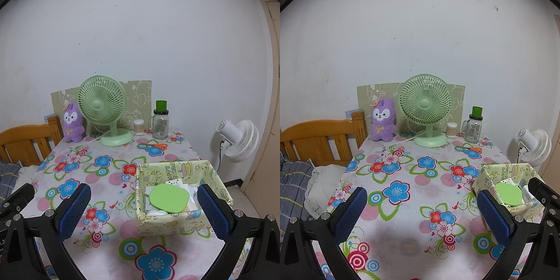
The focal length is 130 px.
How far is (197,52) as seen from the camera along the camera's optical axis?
59.1 cm

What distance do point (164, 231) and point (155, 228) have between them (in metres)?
0.03

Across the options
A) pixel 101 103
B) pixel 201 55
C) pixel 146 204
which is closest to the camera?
pixel 146 204

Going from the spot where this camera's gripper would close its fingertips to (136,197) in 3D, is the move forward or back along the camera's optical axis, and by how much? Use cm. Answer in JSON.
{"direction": "forward", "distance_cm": 10.9}

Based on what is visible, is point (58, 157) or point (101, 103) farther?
point (58, 157)

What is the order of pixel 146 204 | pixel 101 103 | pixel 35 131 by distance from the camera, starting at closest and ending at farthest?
1. pixel 146 204
2. pixel 101 103
3. pixel 35 131

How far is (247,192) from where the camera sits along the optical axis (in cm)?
99.0

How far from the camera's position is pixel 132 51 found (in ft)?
1.92

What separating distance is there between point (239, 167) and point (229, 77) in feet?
2.95

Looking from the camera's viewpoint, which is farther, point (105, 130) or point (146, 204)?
point (105, 130)

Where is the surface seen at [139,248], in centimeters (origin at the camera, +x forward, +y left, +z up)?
(21.5, 0.3, -23.1)

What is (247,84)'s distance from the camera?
669 mm

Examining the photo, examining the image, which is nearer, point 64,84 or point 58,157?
point 58,157

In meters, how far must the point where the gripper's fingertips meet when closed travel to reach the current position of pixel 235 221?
0.09

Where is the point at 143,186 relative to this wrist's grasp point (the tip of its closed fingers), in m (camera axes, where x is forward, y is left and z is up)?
(0.219, -0.005, -0.082)

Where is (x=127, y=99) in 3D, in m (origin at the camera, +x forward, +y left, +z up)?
(0.706, 0.069, 0.224)

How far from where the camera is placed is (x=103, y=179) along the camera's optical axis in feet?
1.37

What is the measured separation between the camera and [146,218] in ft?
0.63

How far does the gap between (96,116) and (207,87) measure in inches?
25.66

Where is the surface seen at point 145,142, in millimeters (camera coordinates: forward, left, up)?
(640, -28, -11)

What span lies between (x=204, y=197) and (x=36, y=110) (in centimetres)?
95.9

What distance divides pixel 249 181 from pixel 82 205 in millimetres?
1531

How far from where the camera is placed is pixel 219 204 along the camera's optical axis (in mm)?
72

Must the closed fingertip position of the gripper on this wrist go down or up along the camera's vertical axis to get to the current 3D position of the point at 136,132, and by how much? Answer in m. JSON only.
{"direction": "up", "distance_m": 0.083}

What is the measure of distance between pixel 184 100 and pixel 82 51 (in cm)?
64.6

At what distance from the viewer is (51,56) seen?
0.53 meters

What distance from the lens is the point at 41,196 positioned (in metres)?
0.33
